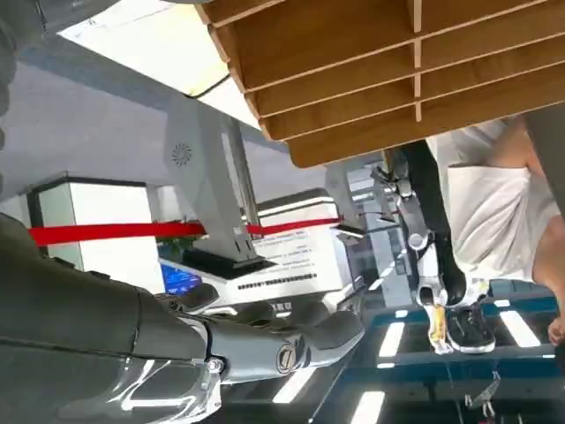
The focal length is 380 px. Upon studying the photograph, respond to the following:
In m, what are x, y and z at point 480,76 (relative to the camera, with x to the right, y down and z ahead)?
(0.128, -0.088, 0.254)

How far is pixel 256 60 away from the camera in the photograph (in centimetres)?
24.7

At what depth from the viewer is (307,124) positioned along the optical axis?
0.941 feet

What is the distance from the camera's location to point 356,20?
23.8cm

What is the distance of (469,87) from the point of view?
0.842 ft

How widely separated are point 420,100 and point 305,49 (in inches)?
3.39

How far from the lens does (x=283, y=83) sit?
0.260m

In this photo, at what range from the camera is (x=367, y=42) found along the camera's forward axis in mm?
233

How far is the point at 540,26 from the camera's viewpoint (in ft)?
0.733

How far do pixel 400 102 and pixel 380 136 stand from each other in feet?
0.111

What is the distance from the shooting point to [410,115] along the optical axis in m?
0.290

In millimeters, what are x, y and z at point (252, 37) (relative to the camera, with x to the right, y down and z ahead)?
(-19, -113, 247)

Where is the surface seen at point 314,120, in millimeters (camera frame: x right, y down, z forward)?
(23, -68, 286)

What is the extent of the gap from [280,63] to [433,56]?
0.094 metres

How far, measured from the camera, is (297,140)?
12.23 inches
